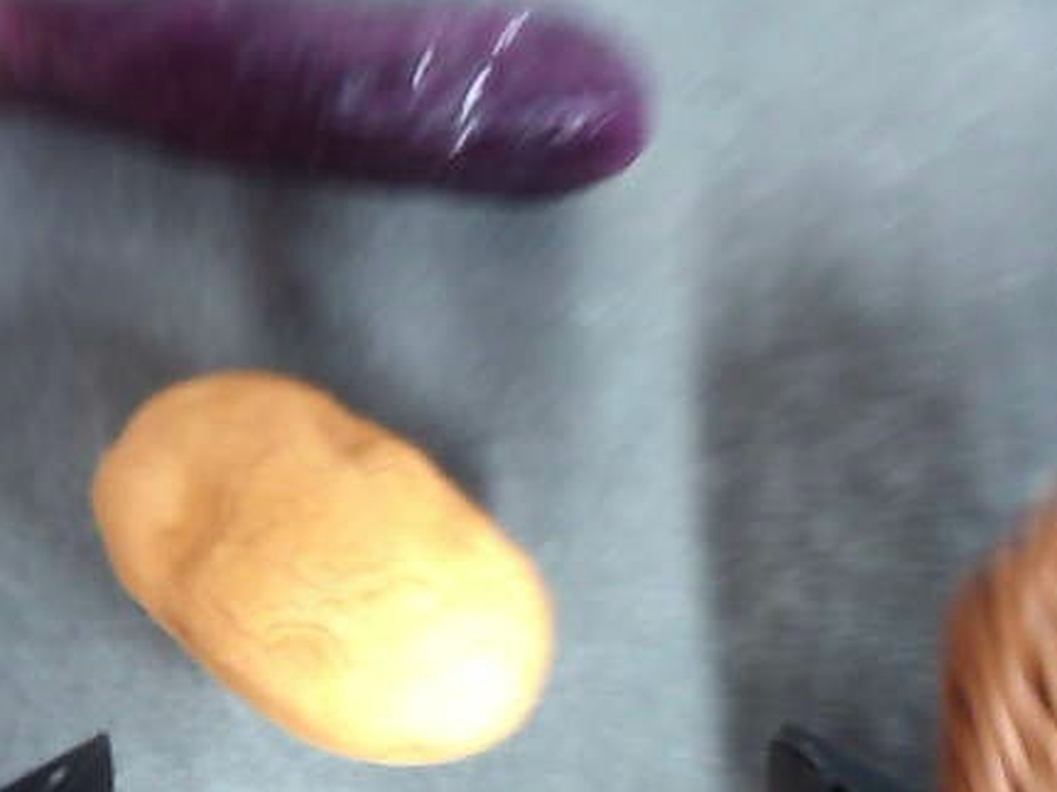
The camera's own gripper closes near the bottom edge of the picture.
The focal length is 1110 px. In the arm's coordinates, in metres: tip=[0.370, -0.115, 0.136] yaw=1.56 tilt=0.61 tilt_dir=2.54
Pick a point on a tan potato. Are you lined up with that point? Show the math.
Tan potato: pixel (293, 540)
Spot straight below the gripper: (241, 738)
Offset right in the image ≈ -0.002 m
Offset up in the image ≈ 0.037 m
Image right, in the arm's axes = (cos(yaw), sin(yaw)) = (cos(1.56), sin(1.56)) = (0.011, 1.000)
Image up, in the arm's axes = (-sin(yaw), cos(yaw)) = (-1.000, 0.011)
Move = offset right · image right + offset up · image up = -0.002 · (0.011, 1.000) + 0.037 · (-1.000, 0.011) = (-0.037, -0.002) m
Goal = tip + move = (0.370, -0.115) + (-0.037, -0.002) = (0.333, -0.117) m
Length of the move = √((-0.037)² + (-0.002)²) = 0.037 m
Lined up (within 0.02 m)? 0.037 ≥ 0.02, so no
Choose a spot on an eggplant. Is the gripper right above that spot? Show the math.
Eggplant: pixel (457, 94)
Spot straight below the gripper: (241, 738)
Offset right in the image ≈ 0.038 m
Offset up in the image ≈ 0.143 m
Image right, in the arm's axes = (cos(yaw), sin(yaw)) = (cos(1.56), sin(1.56)) = (0.011, 1.000)
Image up, in the arm's axes = (-sin(yaw), cos(yaw)) = (-1.000, 0.011)
Move = offset right · image right + offset up · image up = 0.038 · (0.011, 1.000) + 0.143 · (-1.000, 0.011) = (-0.143, 0.040) m
Goal = tip + move = (0.370, -0.115) + (-0.143, 0.040) = (0.227, -0.075) m
Length of the move = √((-0.143)² + 0.040²) = 0.148 m
Lined up (within 0.02 m)? 0.148 ≥ 0.02, so no
